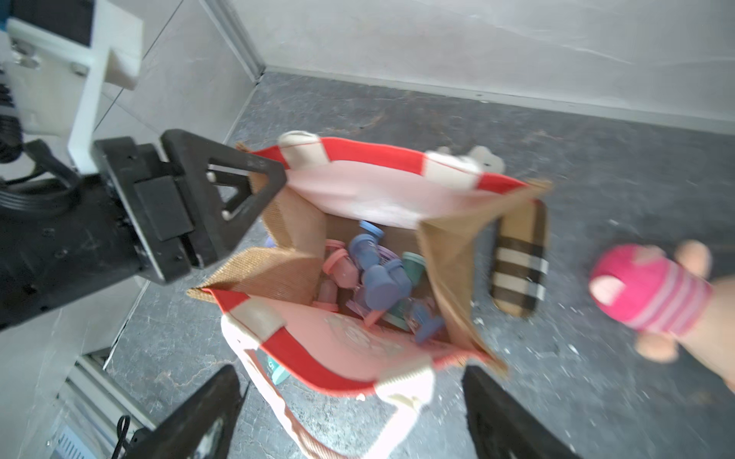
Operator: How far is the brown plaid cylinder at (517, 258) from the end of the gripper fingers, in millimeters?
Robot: 330 millimeters
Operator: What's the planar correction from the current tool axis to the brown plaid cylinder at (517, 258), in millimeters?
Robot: right: 214 millimeters / down: 98 millimeters
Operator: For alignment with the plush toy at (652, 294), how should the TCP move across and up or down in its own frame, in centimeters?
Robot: right: 31.6 centimeters / down: 9.2 centimeters
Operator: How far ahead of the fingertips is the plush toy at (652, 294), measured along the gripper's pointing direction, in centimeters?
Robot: 15.8 centimeters
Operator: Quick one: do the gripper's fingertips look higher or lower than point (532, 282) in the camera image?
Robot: lower
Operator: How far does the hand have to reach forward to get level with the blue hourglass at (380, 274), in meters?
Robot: 0.202 meters
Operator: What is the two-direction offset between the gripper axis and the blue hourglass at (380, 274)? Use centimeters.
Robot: right: 2.8 centimeters / down: 10.1 centimeters
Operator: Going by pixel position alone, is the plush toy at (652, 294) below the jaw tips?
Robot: no
